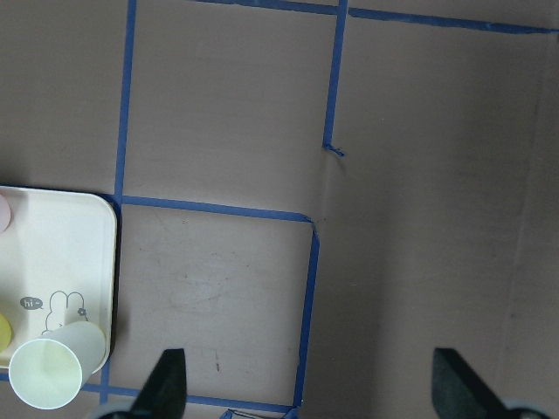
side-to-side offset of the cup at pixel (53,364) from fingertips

left by 28.4 cm

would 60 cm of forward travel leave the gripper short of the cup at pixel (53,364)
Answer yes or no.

no

